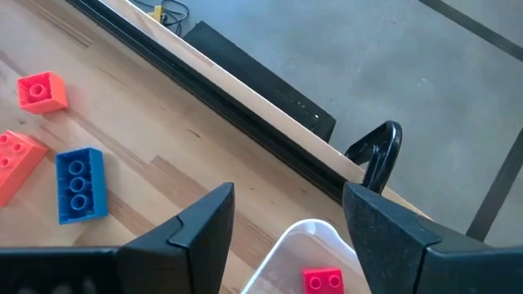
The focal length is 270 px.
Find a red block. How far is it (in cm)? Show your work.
Location: (322, 278)
Opposite edges: (303, 280), (342, 280)
Span in pixels = 342 - 303 = 39 px
Actual span: about 3.3 cm
Distance = focal length * actual span / span in pixels = 270 * 3.3 / 39 = 22.8 cm
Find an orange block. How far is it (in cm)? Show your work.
Location: (42, 98)
Opposite edges: (37, 74), (45, 112)
Span in pixels = sqrt((45 - 37)^2 + (112 - 74)^2) = 39 px
Actual span: about 3.7 cm
Distance = focal length * actual span / span in pixels = 270 * 3.7 / 39 = 25.6 cm
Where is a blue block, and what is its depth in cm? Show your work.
Location: (80, 176)
Opposite edges: (79, 150), (83, 220)
Span in pixels = sqrt((83 - 79)^2 + (220 - 150)^2) = 70 px
Actual span: about 6.5 cm
Distance = focal length * actual span / span in pixels = 270 * 6.5 / 70 = 25.1 cm
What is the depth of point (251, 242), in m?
0.251
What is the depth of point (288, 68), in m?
1.213
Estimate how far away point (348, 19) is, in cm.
129.9
